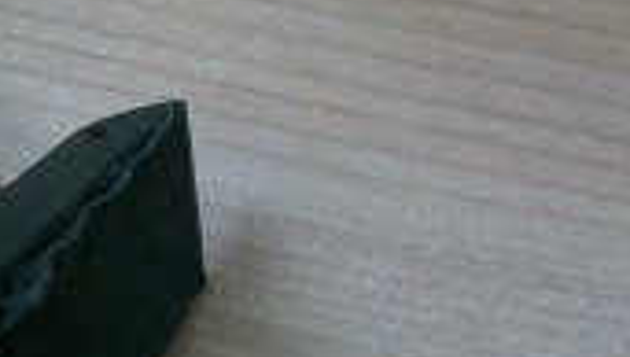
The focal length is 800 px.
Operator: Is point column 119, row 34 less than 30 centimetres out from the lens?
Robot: Yes.
